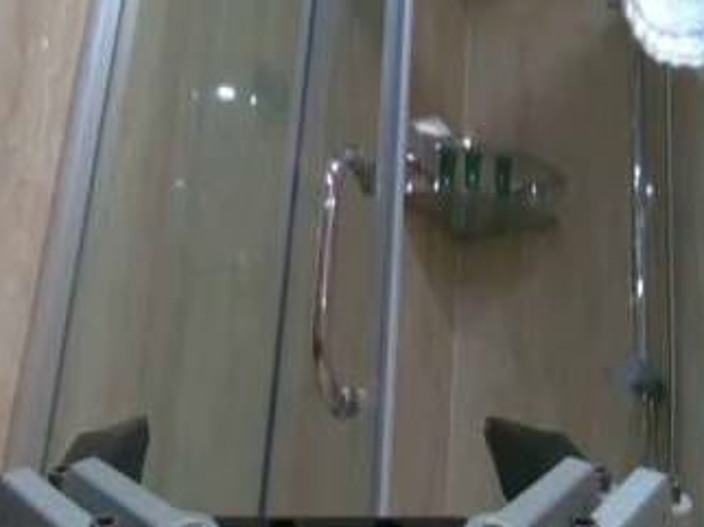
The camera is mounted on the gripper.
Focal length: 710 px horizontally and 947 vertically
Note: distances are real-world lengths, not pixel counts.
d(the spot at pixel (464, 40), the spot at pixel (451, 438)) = 0.62 meters
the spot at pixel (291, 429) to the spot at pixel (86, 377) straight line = 0.33 meters
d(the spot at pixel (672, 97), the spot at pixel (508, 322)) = 0.40 meters
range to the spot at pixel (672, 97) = 1.24 meters
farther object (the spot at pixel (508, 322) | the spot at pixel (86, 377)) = the spot at pixel (508, 322)
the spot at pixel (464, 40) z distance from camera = 1.52 meters
